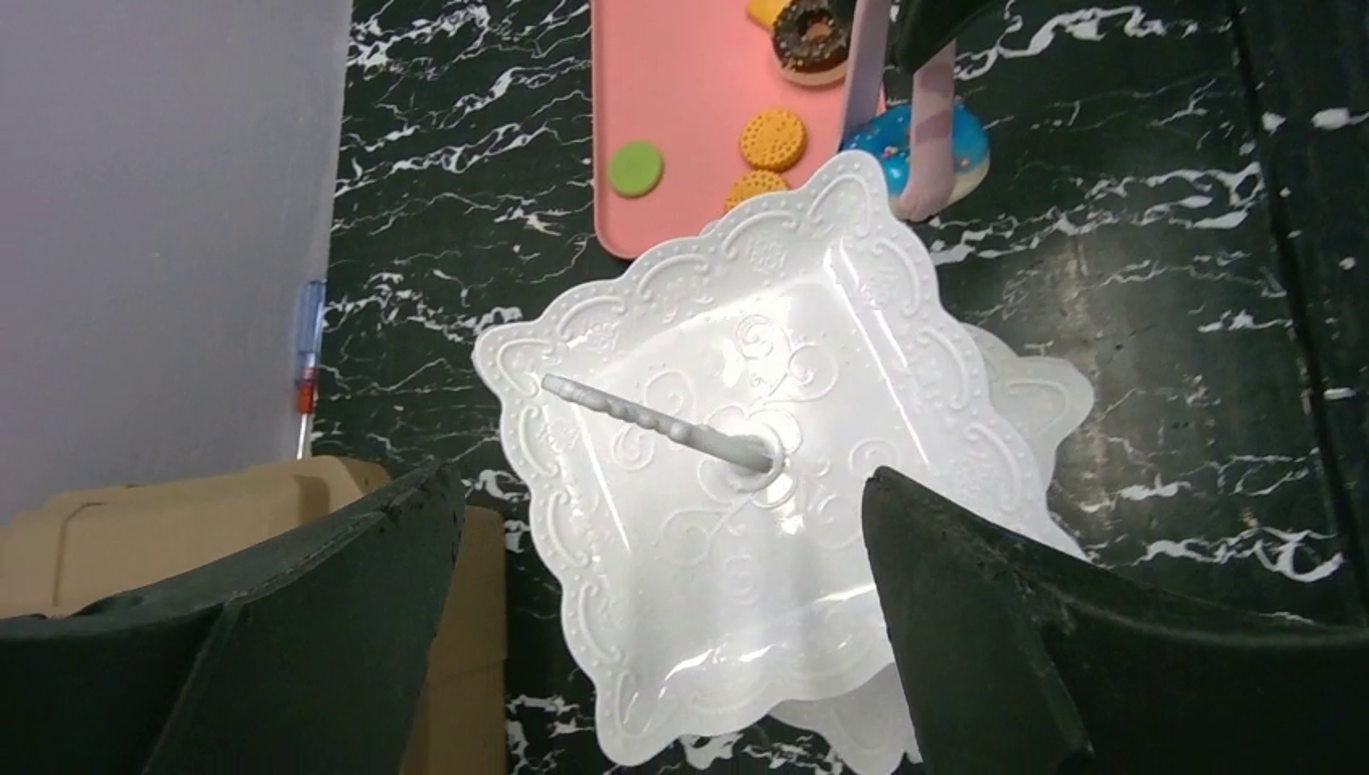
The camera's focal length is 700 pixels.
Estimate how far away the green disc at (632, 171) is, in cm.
53.7
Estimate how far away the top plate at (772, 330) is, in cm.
21.0
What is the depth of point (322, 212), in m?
0.640
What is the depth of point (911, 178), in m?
0.299
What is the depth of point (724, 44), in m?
0.543
